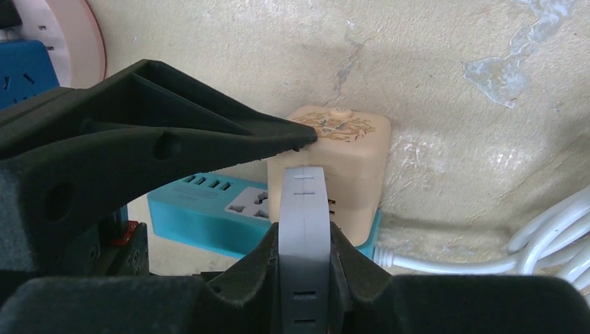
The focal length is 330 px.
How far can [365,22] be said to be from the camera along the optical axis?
17.6 centimetres

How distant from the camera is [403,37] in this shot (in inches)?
6.76

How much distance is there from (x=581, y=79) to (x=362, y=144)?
110 millimetres

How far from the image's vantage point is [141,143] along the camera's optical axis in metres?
0.089

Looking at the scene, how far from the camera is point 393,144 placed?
199mm

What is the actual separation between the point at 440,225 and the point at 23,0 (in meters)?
0.303

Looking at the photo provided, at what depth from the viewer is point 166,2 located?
0.706 ft

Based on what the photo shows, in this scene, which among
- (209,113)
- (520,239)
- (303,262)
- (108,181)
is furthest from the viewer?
(520,239)

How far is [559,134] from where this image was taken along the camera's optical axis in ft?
0.534

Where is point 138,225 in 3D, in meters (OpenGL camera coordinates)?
(-0.079, -0.029, -0.170)

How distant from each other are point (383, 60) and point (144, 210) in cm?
24.7

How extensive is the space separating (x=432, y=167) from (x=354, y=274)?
5.30 inches

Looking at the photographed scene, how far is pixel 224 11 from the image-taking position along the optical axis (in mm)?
203

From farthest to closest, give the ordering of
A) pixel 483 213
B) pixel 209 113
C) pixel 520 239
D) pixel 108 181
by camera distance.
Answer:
pixel 483 213, pixel 520 239, pixel 209 113, pixel 108 181

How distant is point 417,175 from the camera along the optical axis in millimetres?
201

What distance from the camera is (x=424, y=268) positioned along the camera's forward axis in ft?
0.685

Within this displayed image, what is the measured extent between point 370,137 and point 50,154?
12.6cm

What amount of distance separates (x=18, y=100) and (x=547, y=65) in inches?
11.98

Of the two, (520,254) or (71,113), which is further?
(520,254)

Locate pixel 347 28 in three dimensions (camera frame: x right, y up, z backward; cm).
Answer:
(2.9, 7.6, -18.1)

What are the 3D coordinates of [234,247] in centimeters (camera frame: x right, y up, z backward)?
(-3.9, -5.2, -21.4)

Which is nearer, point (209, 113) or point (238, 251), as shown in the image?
point (209, 113)

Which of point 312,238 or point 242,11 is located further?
point 242,11
